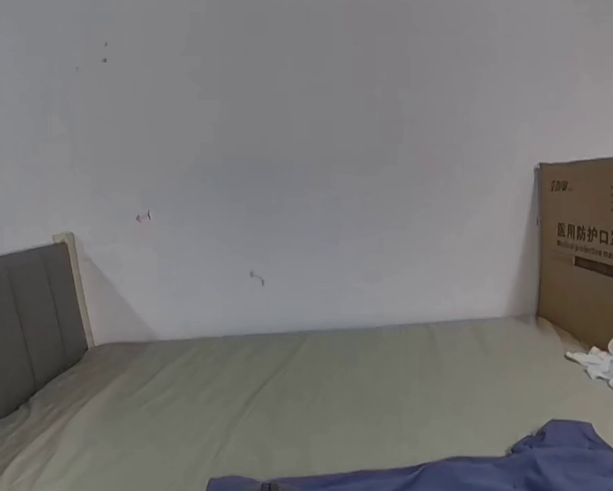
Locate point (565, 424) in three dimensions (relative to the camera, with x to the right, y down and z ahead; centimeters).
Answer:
(42.2, 25.8, 48.3)

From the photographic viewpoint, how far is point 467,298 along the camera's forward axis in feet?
3.864

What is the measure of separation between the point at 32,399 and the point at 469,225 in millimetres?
1322

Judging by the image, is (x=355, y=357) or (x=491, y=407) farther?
(x=355, y=357)

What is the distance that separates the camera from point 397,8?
3.555ft

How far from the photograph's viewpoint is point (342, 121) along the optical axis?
1.119m

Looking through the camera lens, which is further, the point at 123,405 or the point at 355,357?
the point at 355,357

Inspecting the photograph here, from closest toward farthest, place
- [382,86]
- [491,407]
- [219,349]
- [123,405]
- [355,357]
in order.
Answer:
[491,407]
[123,405]
[355,357]
[219,349]
[382,86]

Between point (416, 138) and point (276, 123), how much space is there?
0.412 metres

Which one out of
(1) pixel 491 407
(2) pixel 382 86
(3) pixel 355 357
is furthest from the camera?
(2) pixel 382 86

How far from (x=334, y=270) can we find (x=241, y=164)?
0.417m

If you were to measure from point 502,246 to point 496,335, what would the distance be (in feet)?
1.033

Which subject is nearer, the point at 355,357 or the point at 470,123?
the point at 355,357

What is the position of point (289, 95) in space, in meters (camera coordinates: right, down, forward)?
(-0.042, -0.449, 1.110)

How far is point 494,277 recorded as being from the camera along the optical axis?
1173 millimetres

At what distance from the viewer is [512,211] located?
1153 millimetres

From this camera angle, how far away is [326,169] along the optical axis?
1.133m

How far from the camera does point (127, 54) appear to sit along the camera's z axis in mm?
1082

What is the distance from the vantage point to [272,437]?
22.54 inches

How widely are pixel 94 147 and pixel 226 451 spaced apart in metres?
1.030

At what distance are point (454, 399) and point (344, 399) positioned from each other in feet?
0.706

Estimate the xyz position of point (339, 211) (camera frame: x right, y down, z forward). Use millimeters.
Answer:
(98, -102, 1145)

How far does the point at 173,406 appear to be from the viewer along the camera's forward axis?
0.688m
